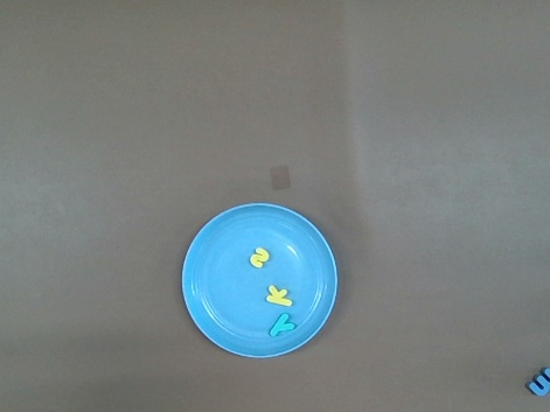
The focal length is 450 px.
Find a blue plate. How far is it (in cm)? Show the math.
Position in the image: (208, 280)
Edges: (181, 280), (338, 280)
Size in pixels = 338 - 181 = 157 px
True size: about 20.0 cm
Depth = focal length * true size / size in pixels = 450 * 20.0 / 157 = 57.3 cm
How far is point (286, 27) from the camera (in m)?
0.579
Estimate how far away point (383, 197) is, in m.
0.588
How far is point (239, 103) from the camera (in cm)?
58.7
